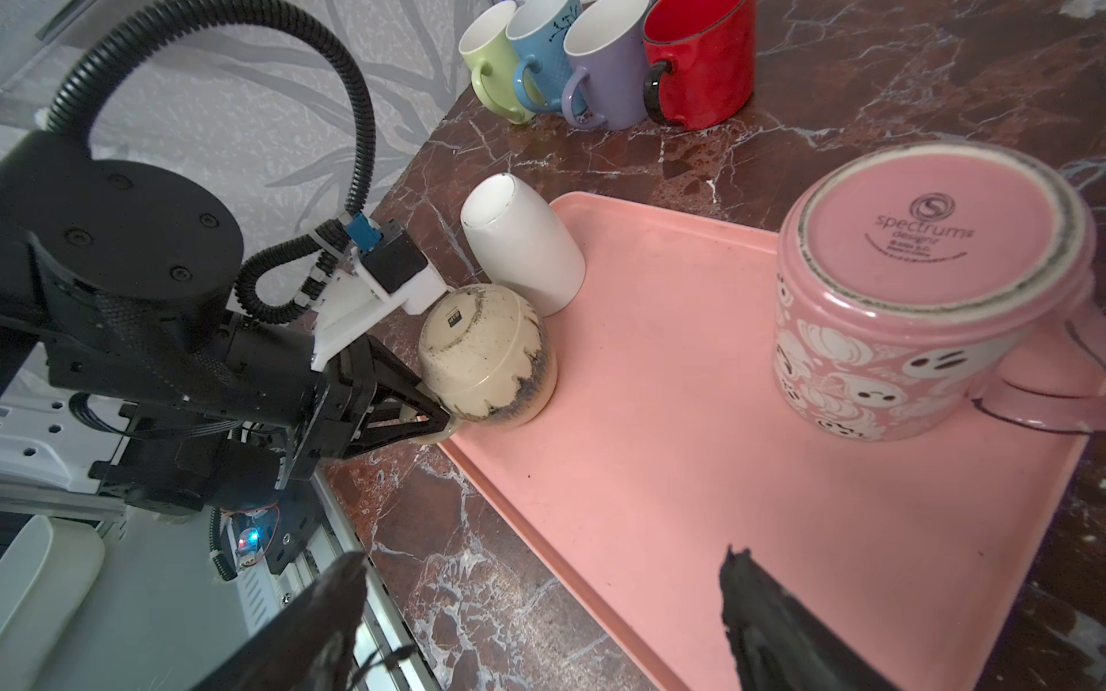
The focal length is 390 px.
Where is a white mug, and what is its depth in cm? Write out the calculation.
Position in the image: (521, 253)
Endpoints: (475, 187), (568, 303)
Apparent span = √((568 - 475)² + (303 - 187)²) = 149 px
Real span ≈ 12.0 cm
Distance = focal length × real span / apparent span = 390 × 12.0 / 149 = 31.4 cm
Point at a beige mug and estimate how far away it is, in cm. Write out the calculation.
Position in the image: (485, 352)
Endpoints: (420, 371), (548, 343)
Apparent span = √((548 - 420)² + (371 - 343)²) = 131 px
Real span ≈ 9.5 cm
Distance = focal length × real span / apparent span = 390 × 9.5 / 131 = 28.3 cm
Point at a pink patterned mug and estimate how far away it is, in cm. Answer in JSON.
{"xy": [897, 335], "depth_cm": 13.4}
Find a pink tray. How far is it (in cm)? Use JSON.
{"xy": [629, 479], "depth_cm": 26.7}
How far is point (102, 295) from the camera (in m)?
0.137
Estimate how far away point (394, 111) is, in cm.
68.2
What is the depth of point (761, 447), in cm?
23.8
